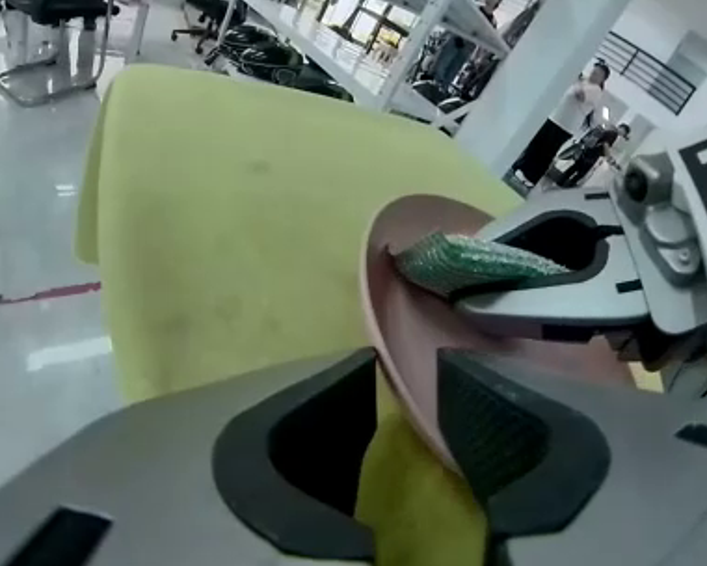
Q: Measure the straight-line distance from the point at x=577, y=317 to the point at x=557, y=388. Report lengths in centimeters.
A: It's about 6.2 cm.
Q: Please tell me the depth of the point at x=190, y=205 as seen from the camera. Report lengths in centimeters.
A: Around 15.9 cm.
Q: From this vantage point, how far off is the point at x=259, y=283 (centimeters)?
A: Maybe 15.3 cm.
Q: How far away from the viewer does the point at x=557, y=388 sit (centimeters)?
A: It's 6.7 cm away.
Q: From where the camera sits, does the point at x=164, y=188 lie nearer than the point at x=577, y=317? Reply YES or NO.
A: NO
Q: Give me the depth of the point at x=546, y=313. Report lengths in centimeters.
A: I'd estimate 11.9 cm.
